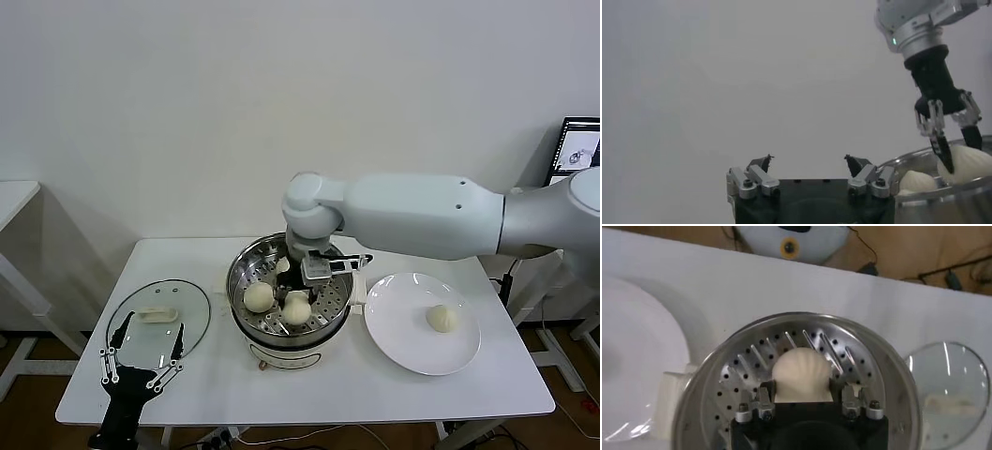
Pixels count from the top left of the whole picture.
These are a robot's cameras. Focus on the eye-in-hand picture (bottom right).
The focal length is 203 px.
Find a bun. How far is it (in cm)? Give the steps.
Pixel: (803, 369)
Endpoints: (771, 375), (831, 374)
Size in the image = sqrt((831 - 771)^2 + (375 - 374)^2) = 60 px
Actual size: about 7.0 cm
Distance = focal length * actual size / size in the image = 203 * 7.0 / 60 = 23.7 cm
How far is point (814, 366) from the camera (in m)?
0.24
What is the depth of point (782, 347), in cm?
27.1
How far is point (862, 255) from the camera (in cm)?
122.5
